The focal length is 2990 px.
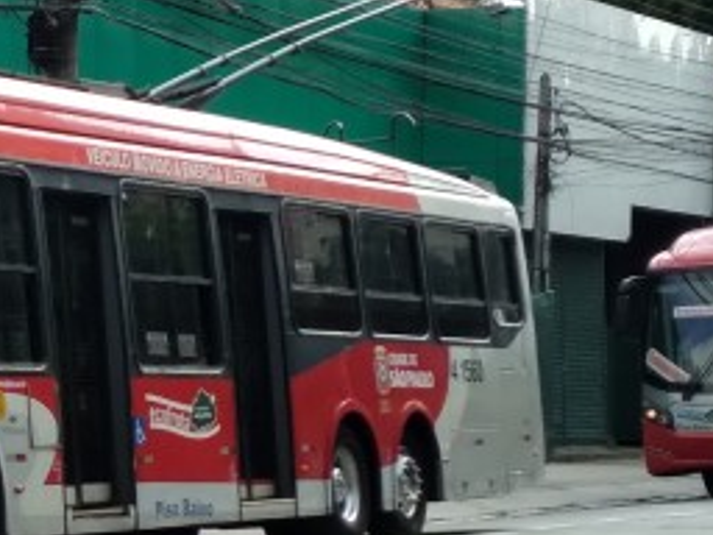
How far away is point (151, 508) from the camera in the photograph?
21178mm

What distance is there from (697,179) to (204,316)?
34507 mm

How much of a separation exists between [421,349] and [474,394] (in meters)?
1.30

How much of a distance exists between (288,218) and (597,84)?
93.9 feet

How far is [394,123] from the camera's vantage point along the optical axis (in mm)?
47730

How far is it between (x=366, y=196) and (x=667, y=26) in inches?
1195

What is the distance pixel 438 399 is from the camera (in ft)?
85.8

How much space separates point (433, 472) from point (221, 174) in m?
4.53

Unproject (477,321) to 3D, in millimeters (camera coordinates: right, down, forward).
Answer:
(1096, 492, 27165)

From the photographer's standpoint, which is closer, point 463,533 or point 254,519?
point 254,519

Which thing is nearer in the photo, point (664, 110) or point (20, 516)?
point (20, 516)

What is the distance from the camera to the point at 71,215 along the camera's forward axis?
67.9 ft

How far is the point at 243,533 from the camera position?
29123 millimetres

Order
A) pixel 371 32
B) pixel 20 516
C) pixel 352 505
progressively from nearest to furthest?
pixel 20 516
pixel 352 505
pixel 371 32

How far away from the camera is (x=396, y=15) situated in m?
48.3

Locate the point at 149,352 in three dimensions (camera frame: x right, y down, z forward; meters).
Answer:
(-1.48, 0.61, 21.36)

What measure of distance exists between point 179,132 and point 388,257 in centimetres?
359

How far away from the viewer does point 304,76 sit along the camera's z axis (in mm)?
44254

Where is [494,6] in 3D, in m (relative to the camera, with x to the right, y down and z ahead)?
(2.28, -4.31, 49.74)

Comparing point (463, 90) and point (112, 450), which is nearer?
point (112, 450)

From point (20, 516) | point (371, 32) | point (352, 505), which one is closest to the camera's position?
point (20, 516)

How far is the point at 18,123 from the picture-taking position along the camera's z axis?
793 inches

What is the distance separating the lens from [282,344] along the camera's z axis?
76.5 ft
